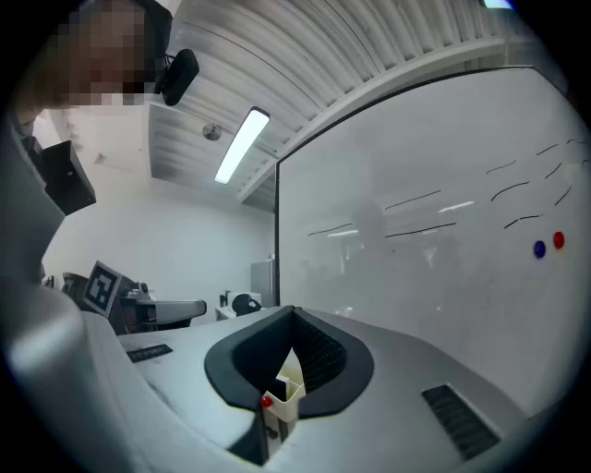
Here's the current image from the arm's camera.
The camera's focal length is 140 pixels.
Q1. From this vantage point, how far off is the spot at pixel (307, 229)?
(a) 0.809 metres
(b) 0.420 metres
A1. (b) 0.420 metres

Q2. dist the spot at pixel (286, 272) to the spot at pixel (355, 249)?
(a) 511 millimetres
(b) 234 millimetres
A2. (b) 234 millimetres

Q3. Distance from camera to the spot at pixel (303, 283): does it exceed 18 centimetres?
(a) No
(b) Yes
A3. (b) Yes

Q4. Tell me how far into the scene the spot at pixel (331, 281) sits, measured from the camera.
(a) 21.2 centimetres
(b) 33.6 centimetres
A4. (b) 33.6 centimetres

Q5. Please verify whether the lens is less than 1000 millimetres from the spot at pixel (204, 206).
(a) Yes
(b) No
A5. (b) No

